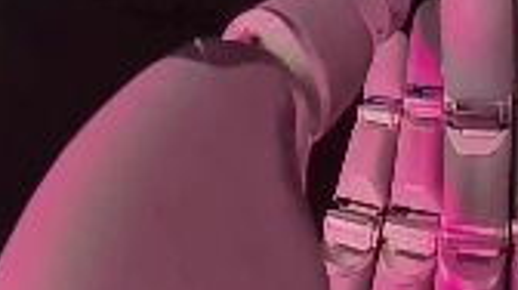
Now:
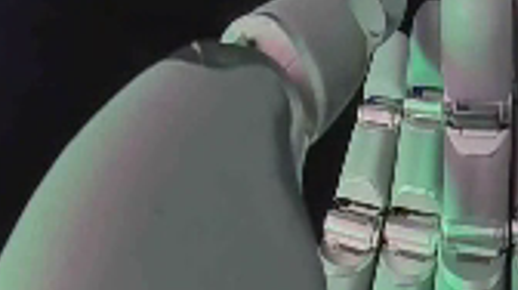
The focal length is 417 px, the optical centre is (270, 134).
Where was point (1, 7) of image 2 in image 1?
out of view
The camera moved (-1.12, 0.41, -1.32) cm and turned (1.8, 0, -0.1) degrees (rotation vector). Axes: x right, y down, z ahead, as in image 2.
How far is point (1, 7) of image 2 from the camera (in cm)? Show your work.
In image 1: out of view, so can't triangulate
Estimated depth ≈ 100.3 cm
